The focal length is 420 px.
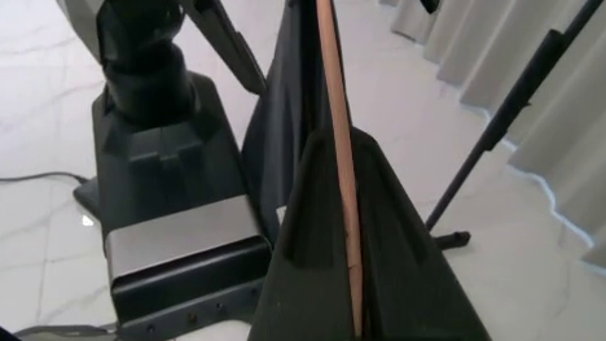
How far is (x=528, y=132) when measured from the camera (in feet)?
4.972

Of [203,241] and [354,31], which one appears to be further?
[354,31]

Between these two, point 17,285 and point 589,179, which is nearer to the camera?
point 17,285

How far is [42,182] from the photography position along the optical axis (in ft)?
3.780

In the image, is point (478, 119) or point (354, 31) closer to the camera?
point (478, 119)

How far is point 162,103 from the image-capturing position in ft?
1.491

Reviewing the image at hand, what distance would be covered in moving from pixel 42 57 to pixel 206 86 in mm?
1293

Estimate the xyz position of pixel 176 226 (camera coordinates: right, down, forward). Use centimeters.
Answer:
(-12.4, 5.4, 41.3)

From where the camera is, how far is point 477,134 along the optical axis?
167.0 centimetres

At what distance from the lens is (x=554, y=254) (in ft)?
4.431

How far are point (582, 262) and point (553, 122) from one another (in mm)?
470

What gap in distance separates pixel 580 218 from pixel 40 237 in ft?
5.371

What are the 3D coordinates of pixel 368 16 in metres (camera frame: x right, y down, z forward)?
(0.346, -0.818, 2.167)

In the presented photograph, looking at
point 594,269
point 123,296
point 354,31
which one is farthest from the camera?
point 354,31

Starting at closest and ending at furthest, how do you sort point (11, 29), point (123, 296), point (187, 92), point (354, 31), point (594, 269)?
point (123, 296) → point (187, 92) → point (594, 269) → point (11, 29) → point (354, 31)

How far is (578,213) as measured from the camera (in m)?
1.410

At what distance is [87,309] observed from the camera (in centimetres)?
95.7

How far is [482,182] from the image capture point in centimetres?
151.5

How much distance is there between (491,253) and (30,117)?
1507 mm

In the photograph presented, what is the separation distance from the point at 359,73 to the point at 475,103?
1.677ft

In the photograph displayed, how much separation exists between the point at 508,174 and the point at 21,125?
166.9 cm

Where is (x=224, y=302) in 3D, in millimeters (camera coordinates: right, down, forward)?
(-74, 124, 400)

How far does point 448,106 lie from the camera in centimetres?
176.0
